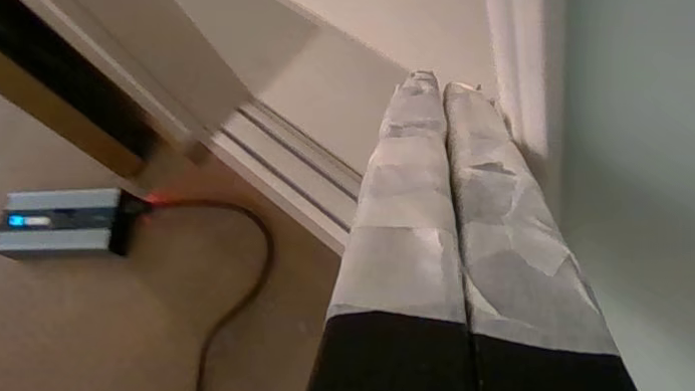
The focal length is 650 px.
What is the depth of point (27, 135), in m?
1.197
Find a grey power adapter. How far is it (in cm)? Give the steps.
Position in the image: (75, 222)
Edge pixels: (70, 190), (72, 255)
Size in pixels = √((72 - 70)² + (255 - 190)²) = 65 px
Actual size ≈ 11.0 cm
Depth = focal length · actual size / size in pixels = 650 · 11.0 / 65 = 110.0 cm
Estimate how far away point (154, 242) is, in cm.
104.5
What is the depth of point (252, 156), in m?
1.002
